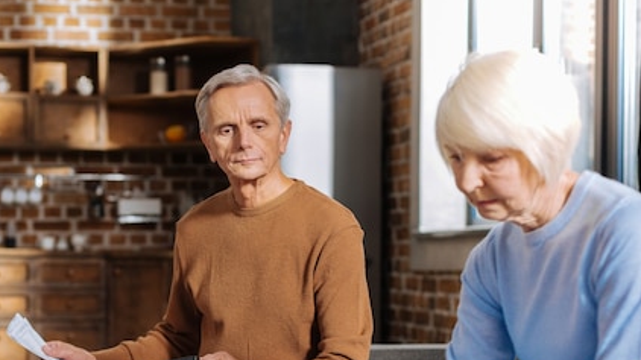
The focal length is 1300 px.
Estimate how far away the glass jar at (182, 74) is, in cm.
782.4
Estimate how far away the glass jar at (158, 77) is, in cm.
783.2
